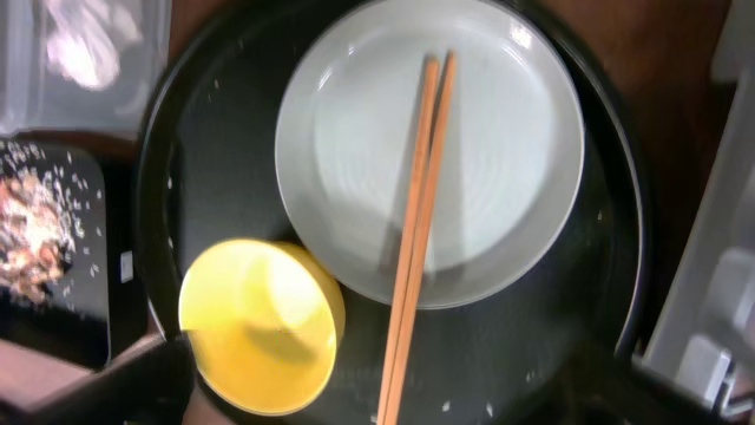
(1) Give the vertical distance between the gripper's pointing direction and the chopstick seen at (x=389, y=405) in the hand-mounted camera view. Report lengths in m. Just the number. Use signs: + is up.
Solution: -0.140
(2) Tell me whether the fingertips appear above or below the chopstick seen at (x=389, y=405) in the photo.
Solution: above
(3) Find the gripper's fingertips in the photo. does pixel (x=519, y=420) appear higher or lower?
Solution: lower
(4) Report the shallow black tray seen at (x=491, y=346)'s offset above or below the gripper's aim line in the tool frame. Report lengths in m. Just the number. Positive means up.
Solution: -0.115
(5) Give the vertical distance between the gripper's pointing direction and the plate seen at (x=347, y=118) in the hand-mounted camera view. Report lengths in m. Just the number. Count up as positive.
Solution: +0.021
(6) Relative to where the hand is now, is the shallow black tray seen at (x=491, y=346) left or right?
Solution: right
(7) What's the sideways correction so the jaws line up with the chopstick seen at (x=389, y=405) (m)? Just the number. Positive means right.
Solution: +0.009
